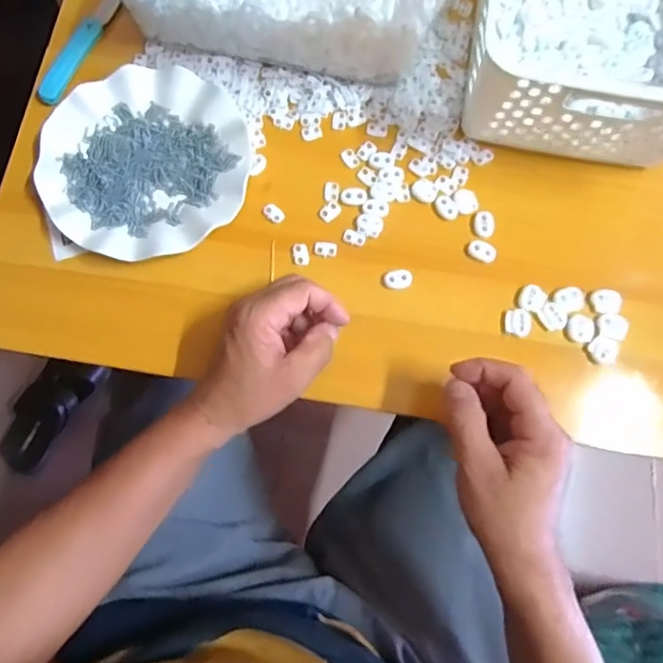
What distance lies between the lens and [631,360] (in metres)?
0.462

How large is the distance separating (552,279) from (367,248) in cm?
15.4

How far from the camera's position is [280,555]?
0.524 metres

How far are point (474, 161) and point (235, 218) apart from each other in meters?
0.220

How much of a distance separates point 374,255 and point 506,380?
158 mm

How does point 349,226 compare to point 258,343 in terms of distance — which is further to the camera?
point 349,226

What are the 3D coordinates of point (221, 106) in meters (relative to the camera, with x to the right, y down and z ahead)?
(-0.102, -0.208, 0.476)

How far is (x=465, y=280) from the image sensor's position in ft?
1.565

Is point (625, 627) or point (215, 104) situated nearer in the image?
point (215, 104)

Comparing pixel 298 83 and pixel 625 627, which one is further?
pixel 625 627

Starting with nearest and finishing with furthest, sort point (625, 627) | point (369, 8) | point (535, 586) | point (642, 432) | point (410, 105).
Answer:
point (535, 586) → point (369, 8) → point (642, 432) → point (410, 105) → point (625, 627)

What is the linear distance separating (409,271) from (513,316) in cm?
9.0

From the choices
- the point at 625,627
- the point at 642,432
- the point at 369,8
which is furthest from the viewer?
the point at 625,627

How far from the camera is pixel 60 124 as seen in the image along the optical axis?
0.446 metres

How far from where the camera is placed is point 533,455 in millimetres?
361

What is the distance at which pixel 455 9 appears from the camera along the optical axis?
531mm

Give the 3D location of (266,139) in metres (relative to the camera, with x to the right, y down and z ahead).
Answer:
(-0.061, -0.178, 0.485)

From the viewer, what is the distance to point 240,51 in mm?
474

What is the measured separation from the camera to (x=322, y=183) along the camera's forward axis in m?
0.479

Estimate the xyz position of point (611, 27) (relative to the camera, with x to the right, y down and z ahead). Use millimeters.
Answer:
(240, -266, 488)

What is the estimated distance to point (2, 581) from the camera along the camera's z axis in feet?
1.077

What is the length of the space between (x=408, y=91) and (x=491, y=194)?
122 mm

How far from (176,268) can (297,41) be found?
22.4cm
